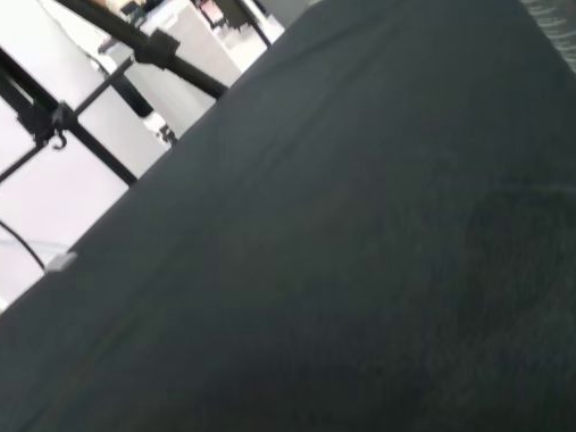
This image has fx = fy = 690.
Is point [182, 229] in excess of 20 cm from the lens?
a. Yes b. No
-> a
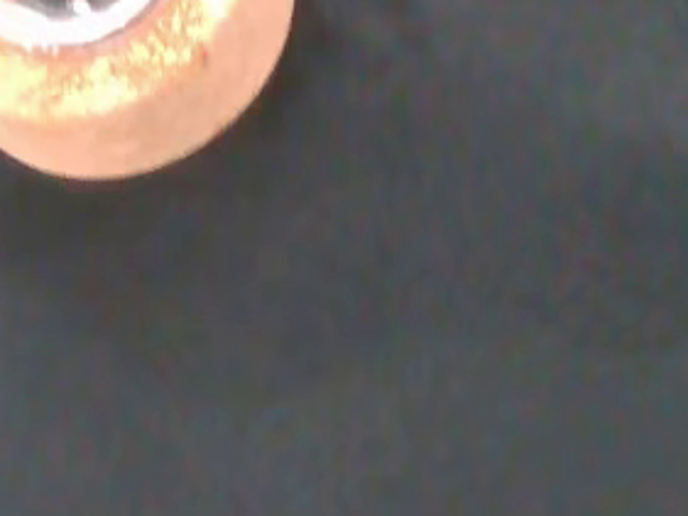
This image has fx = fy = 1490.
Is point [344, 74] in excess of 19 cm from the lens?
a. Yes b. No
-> a
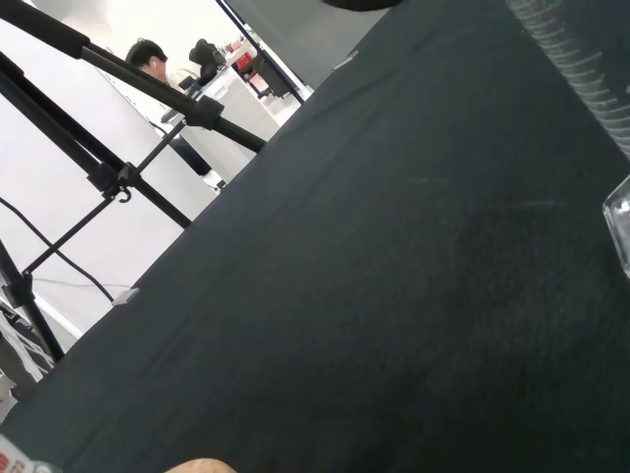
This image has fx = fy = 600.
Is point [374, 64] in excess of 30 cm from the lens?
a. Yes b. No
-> a
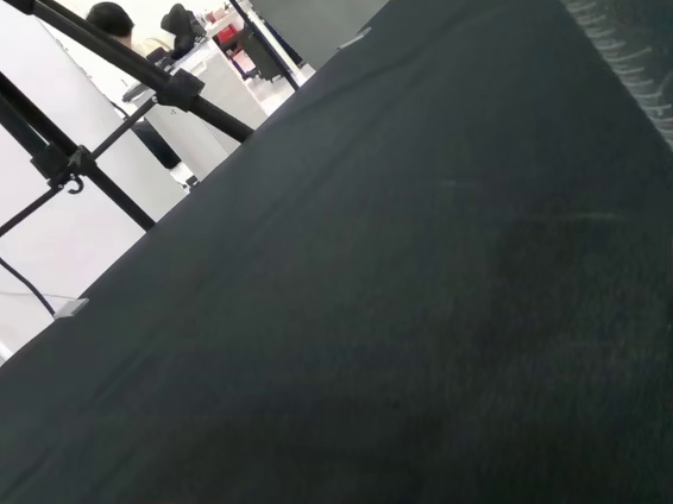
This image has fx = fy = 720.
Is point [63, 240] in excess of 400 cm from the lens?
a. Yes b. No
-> b
